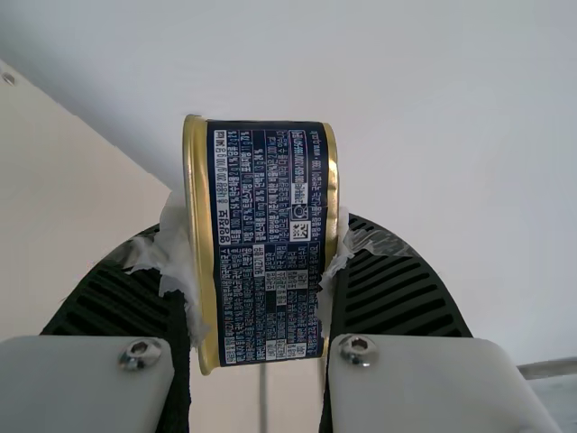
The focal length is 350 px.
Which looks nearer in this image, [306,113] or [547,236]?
[306,113]

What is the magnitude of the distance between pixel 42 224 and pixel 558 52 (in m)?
0.775

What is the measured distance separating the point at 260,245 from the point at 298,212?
0.052ft

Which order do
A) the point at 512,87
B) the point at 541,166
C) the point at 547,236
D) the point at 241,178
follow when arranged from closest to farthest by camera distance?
the point at 241,178, the point at 512,87, the point at 541,166, the point at 547,236

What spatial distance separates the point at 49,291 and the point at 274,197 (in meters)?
0.434

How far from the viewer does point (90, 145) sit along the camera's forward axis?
1.777 ft

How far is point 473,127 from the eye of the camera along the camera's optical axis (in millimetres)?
622

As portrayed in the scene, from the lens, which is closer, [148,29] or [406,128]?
[148,29]

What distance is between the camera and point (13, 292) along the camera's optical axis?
38.4 centimetres

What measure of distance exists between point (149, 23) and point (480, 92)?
1.706 feet

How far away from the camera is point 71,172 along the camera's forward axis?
19.51 inches

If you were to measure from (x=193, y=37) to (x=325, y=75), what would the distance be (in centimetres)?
20.2

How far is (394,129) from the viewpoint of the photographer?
62.8cm

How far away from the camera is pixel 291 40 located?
505 mm

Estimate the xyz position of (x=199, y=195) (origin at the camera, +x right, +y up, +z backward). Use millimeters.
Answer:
(-26, 5, -103)

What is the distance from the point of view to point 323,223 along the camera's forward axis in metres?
0.109

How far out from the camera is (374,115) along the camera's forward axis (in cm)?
60.7

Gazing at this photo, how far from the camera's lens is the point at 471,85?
0.568m

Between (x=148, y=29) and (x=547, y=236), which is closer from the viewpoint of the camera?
(x=148, y=29)

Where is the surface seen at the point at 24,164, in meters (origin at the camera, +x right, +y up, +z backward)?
(-0.333, 0.058, -0.438)

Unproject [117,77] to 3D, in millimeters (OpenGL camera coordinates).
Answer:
(-258, 201, -526)

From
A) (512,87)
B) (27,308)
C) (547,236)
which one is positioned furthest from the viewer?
(547,236)

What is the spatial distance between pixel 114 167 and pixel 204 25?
10.46 inches
